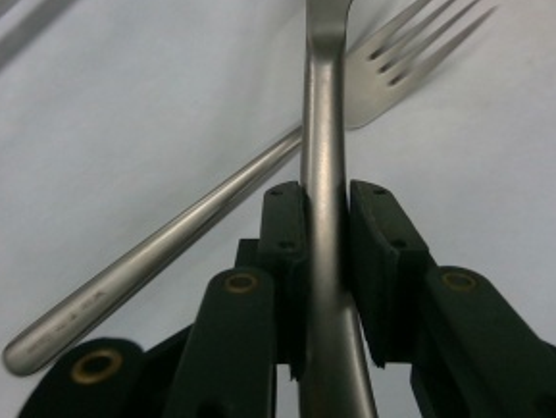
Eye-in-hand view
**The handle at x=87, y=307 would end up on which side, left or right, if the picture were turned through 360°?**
left

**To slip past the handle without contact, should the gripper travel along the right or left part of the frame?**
right

